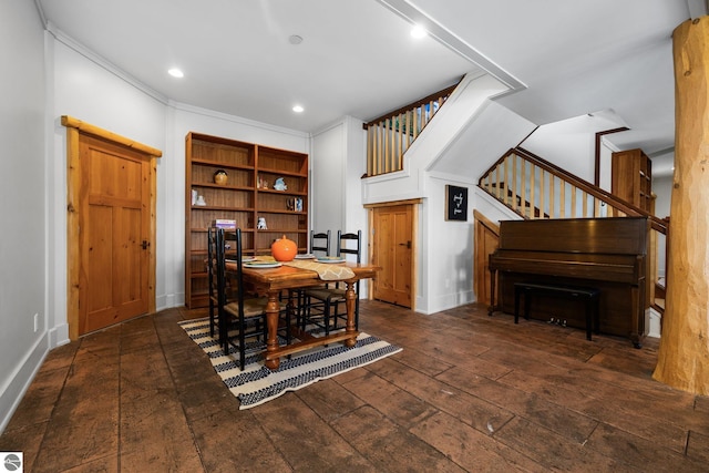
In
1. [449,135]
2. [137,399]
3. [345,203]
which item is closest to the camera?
[137,399]

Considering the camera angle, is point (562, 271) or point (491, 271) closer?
point (562, 271)

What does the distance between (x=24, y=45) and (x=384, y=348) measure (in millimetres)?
3485

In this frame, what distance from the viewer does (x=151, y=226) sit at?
376 cm

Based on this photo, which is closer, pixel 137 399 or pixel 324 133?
pixel 137 399

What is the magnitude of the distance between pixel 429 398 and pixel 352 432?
0.57 m

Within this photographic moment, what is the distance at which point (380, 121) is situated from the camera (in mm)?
4547

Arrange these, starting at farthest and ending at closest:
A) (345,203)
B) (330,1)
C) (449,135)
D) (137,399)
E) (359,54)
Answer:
1. (345,203)
2. (449,135)
3. (359,54)
4. (330,1)
5. (137,399)

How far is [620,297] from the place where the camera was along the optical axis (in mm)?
2975

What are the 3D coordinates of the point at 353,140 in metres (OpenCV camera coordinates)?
(-0.01, -1.47, 4.64)

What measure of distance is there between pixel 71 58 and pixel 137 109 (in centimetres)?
76

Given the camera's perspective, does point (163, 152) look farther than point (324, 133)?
No

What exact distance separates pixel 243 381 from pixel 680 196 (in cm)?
319

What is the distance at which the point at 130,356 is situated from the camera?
2.47 meters

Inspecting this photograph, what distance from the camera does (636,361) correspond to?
2.44m

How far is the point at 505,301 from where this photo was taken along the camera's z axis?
3830 mm

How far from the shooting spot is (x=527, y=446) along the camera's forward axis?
4.78 ft

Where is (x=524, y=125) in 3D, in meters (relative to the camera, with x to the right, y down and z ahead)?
(2.14, -1.40, 3.84)

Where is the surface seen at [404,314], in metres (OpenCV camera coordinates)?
(0.64, 0.98, 3.86)

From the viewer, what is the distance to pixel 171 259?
13.4 feet

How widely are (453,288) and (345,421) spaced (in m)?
3.00

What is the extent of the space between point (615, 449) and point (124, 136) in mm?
4754

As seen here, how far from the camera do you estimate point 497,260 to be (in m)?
3.64
